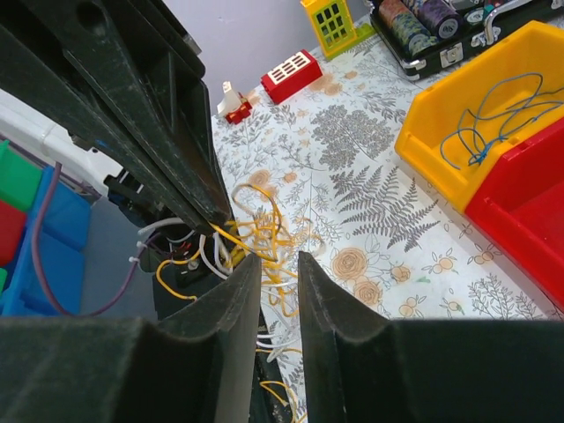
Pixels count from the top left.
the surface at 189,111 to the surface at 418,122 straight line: 295 millimetres
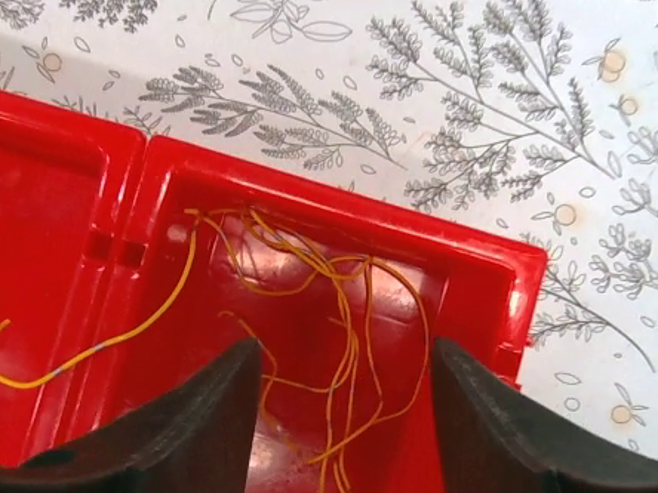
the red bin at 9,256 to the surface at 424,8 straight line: 200 millimetres
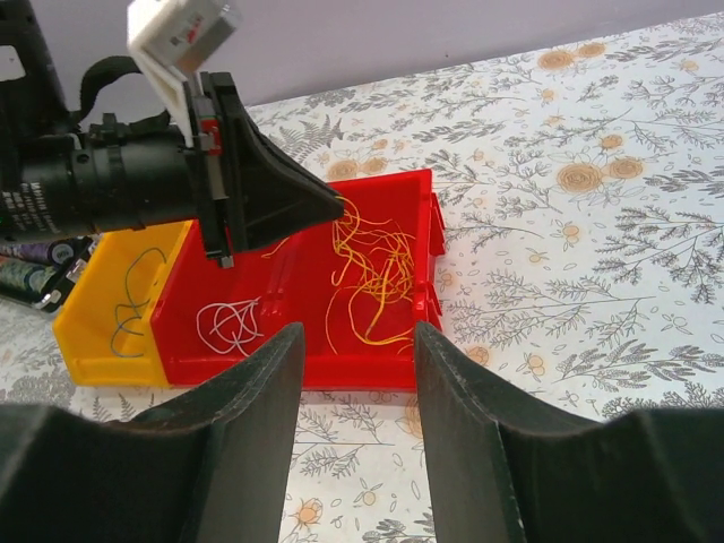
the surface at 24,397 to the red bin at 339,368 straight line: 400 millimetres
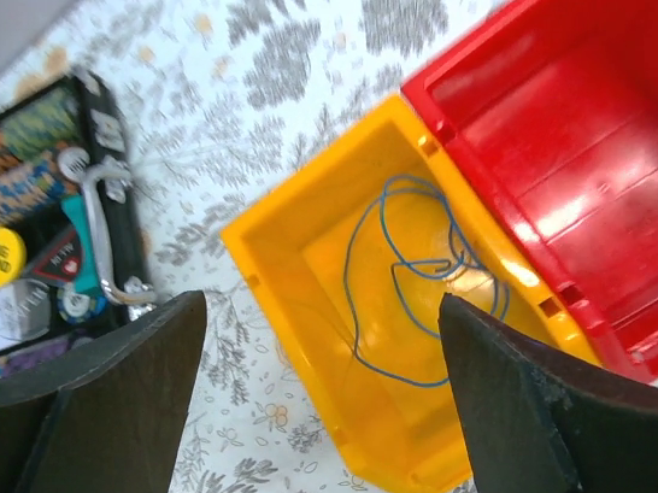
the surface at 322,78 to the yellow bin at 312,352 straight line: 194 millimetres
